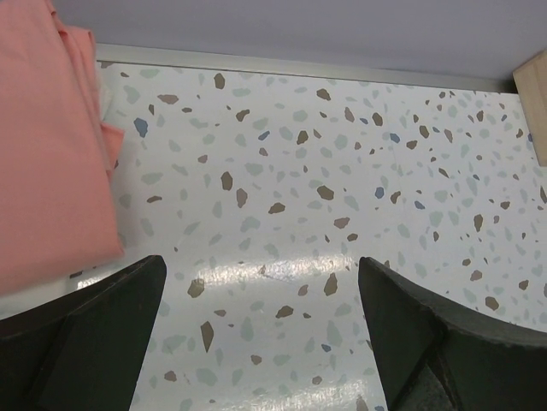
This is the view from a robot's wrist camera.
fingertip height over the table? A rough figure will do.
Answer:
191 mm
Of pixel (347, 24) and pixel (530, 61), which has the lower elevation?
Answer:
pixel (530, 61)
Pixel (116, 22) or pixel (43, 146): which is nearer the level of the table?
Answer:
pixel (116, 22)
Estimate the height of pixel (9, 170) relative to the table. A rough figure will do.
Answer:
56 mm
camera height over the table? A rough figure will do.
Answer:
337 mm
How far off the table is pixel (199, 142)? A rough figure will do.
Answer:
0 mm
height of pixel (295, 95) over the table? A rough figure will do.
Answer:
0 mm
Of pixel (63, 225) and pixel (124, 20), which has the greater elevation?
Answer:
pixel (63, 225)
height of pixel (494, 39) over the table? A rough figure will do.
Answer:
59 mm
